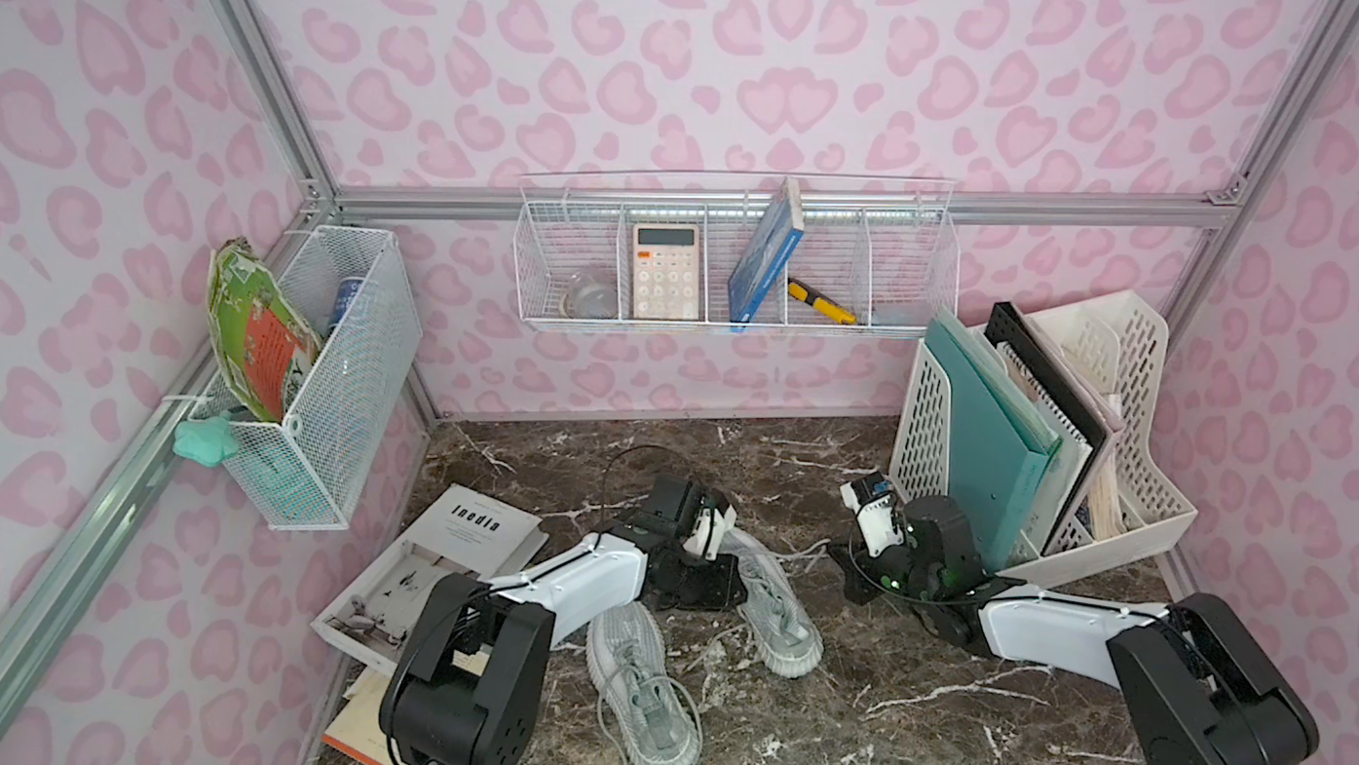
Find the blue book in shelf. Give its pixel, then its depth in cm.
(773, 241), 89.3 cm
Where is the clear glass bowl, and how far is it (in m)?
(591, 300), 0.946 m
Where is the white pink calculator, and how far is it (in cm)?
(665, 258), 96.4 cm
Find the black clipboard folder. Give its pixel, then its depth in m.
(1007, 325), 0.910 m
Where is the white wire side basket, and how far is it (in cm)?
(312, 470), 74.5 cm
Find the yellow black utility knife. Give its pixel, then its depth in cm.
(829, 306), 99.2 cm
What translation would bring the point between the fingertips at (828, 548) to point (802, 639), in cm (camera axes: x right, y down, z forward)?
-3.7, 11.2, -3.1
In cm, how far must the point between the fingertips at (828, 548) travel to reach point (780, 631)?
12.5
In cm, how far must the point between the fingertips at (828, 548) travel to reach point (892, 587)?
13.4
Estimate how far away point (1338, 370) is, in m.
0.843
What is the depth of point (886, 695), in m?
0.921
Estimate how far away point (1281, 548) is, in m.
0.934
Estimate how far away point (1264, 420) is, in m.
0.967
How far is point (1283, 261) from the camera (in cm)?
93.5
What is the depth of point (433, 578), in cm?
97.8
